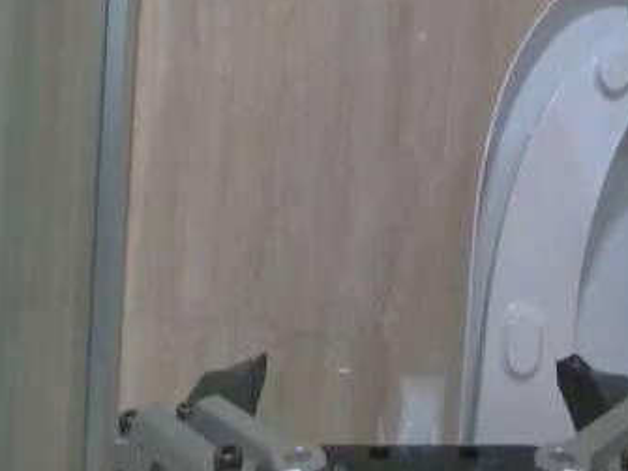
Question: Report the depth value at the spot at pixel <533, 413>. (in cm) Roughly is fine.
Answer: about 52 centimeters

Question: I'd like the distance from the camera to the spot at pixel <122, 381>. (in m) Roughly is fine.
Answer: about 0.93 meters

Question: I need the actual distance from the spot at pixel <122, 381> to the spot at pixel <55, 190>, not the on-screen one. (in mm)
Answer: about 261 millimeters

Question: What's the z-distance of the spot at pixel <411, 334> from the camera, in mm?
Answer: about 908 millimeters

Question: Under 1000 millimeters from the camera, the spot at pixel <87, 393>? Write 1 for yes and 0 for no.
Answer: 1

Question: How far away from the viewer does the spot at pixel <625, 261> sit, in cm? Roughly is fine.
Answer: about 61 centimeters

